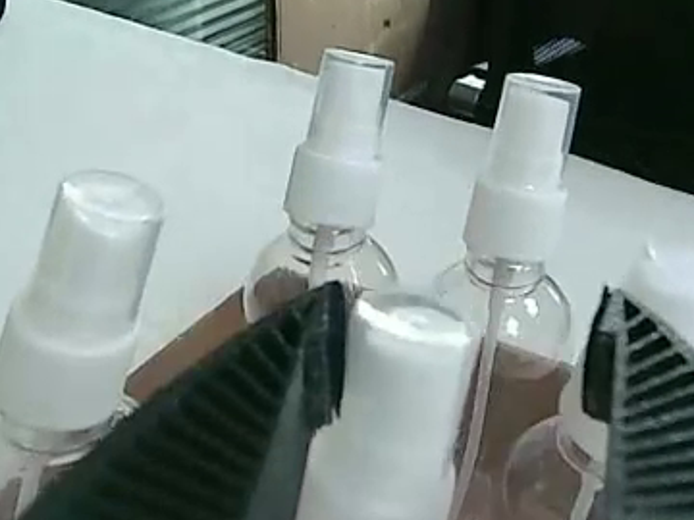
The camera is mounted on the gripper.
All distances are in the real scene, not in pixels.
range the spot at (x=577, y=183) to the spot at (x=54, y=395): 32 cm
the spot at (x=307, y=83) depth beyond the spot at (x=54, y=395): 36 cm
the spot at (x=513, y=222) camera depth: 21 cm
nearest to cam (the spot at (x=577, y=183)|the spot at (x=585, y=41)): The spot at (x=577, y=183)
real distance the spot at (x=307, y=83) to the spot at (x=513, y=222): 33 cm
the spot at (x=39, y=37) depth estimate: 58 cm
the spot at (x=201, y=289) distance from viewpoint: 37 cm
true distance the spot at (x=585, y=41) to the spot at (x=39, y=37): 37 cm
